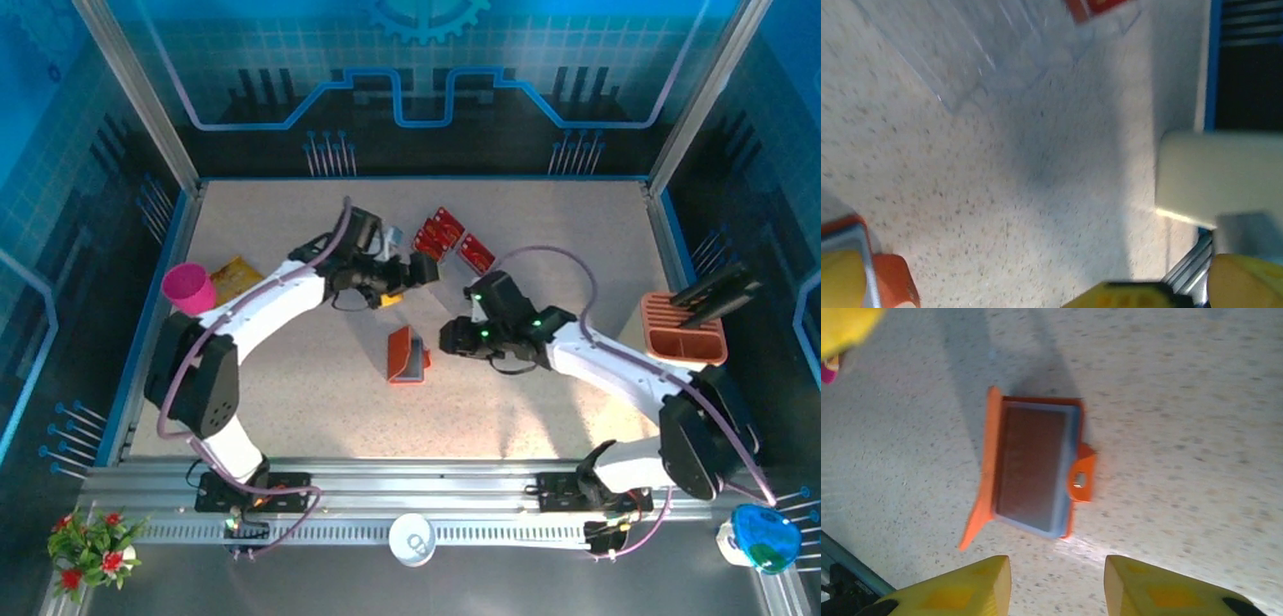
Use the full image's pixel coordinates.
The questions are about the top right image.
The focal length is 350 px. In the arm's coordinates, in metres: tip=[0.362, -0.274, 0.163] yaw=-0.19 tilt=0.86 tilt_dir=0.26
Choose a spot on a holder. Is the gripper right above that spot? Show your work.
Holder: pixel (896, 282)
Going straight down, the gripper lands at: (844, 177)
Gap right in the picture ≈ 0.025 m
Gap up in the picture ≈ -0.074 m
Picture right, in the arm's axes = (cos(yaw), sin(yaw)) = (cos(-0.19), sin(-0.19)) = (0.982, -0.189)
Picture up, in the arm's axes = (-sin(yaw), cos(yaw)) = (0.189, 0.982)
Move = gap right × picture right + gap up × picture up = 0.025 × (0.982, -0.189) + (-0.074) × (0.189, 0.982) = (0.011, -0.077) m
Goal = tip + move = (0.362, -0.274) + (0.011, -0.077) = (0.373, -0.351) m
Length of the move = √(0.011² + (-0.077)²) = 0.078 m
Lined up (within 0.02 m)? 0.078 ≥ 0.02, so no
